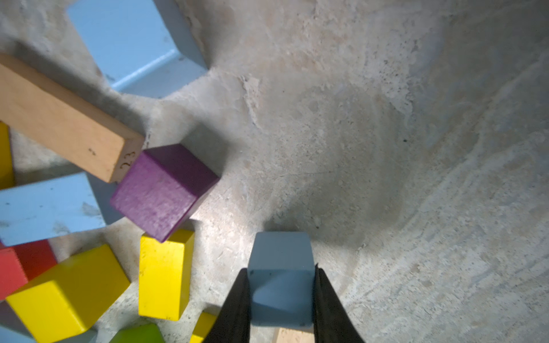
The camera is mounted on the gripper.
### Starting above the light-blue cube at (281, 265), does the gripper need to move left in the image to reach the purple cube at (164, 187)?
yes

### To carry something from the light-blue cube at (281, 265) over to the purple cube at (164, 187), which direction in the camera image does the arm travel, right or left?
left

